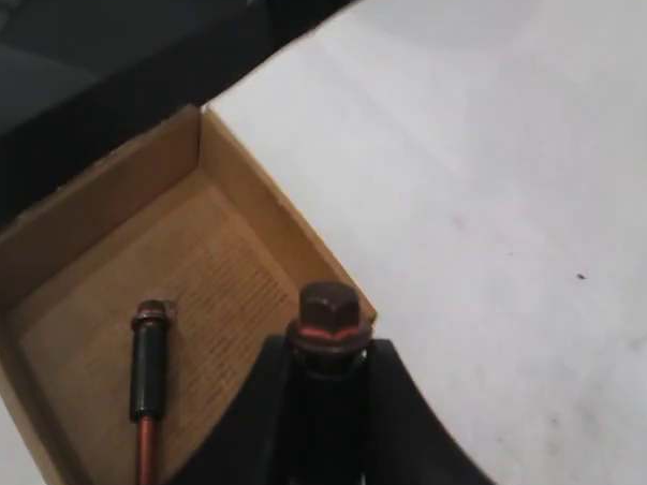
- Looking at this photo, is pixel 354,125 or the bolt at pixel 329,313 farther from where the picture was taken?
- pixel 354,125
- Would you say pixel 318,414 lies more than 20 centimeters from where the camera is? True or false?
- false
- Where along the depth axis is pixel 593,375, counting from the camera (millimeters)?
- 265 millimeters
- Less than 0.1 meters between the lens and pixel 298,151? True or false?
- false
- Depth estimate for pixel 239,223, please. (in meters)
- 0.276 meters
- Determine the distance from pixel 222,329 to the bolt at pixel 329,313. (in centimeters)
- 16.1 centimeters
